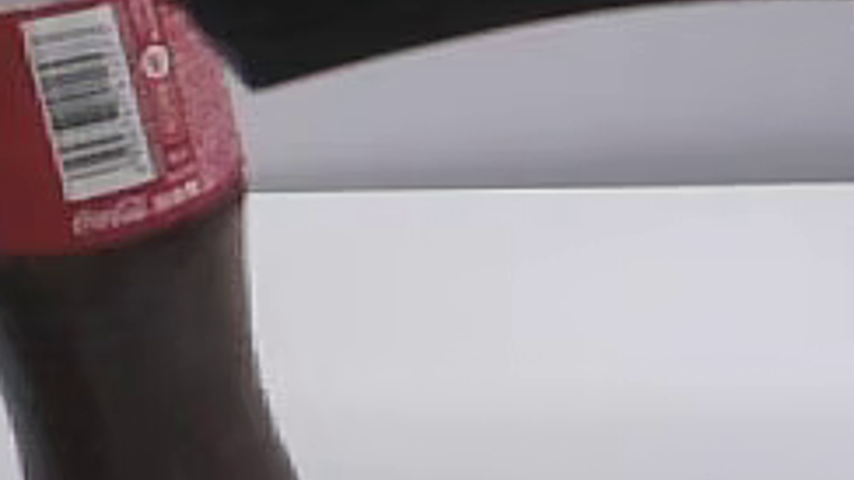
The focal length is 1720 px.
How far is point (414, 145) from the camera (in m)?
0.647
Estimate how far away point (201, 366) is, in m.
0.344
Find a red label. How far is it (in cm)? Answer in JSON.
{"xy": [68, 124], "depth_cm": 30.4}
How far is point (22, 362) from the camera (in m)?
0.333
